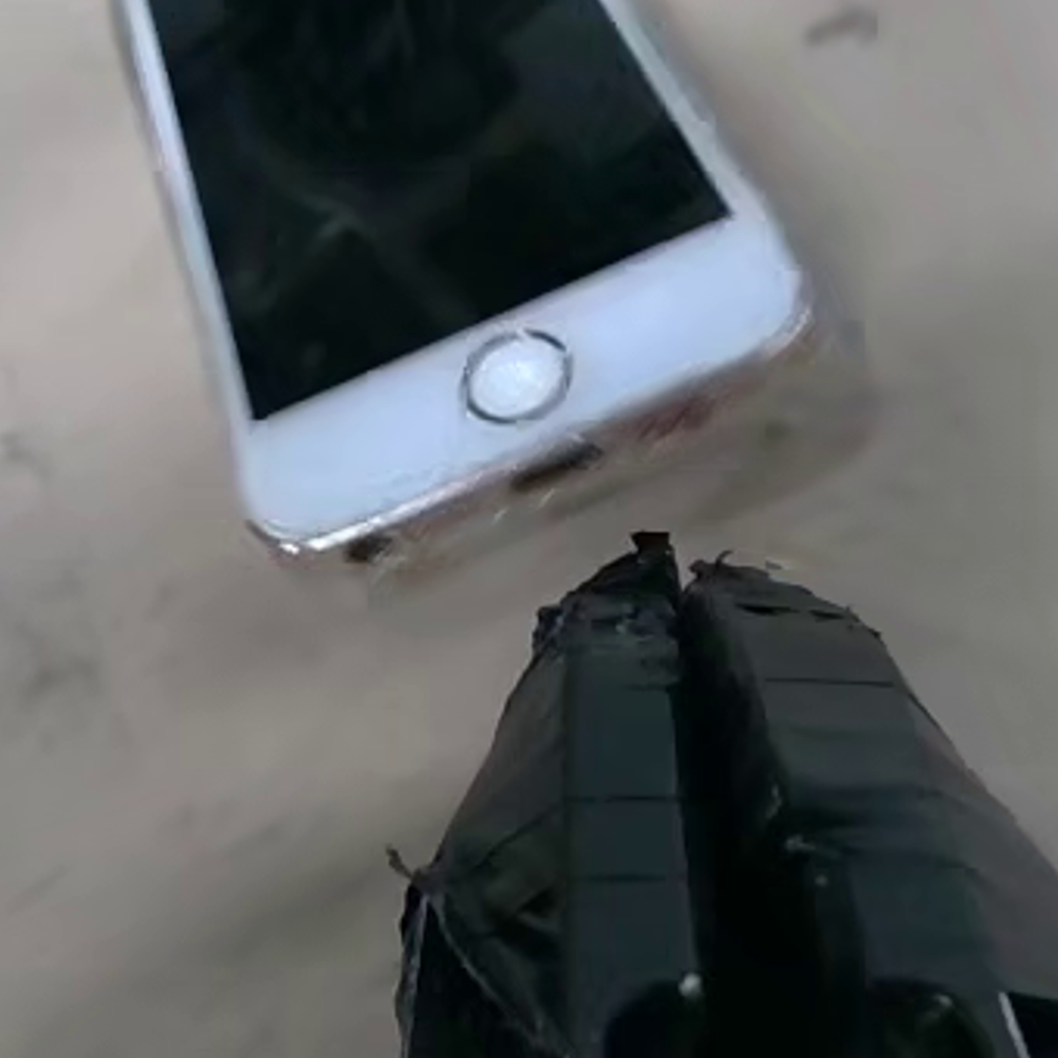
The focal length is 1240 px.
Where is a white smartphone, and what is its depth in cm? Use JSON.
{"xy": [480, 287], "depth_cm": 12.6}
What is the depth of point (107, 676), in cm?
12.3
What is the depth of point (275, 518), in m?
0.122
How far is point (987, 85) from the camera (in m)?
0.126
